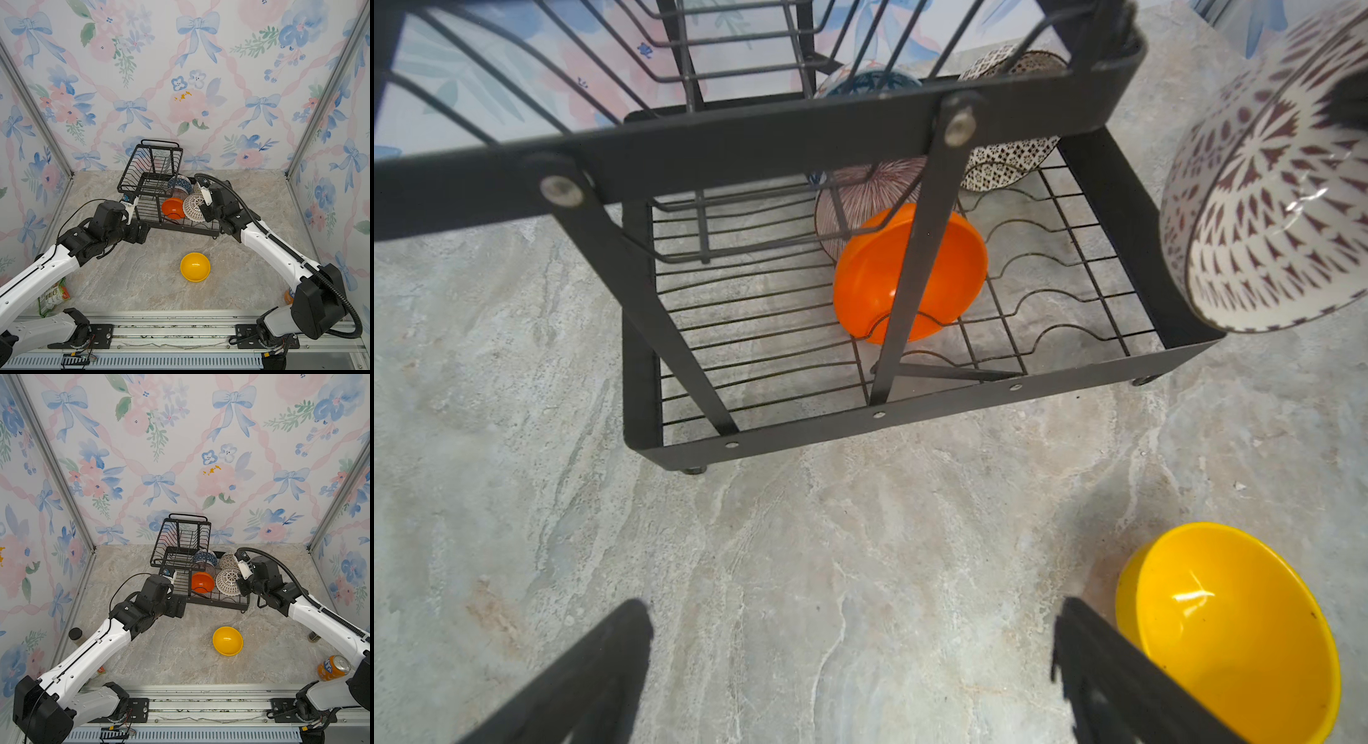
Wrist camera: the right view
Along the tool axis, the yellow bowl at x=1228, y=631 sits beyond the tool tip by 0.108 m.
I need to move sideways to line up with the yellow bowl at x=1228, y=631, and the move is 0.244 m right.
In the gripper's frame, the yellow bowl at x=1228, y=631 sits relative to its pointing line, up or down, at 0.167 m down.
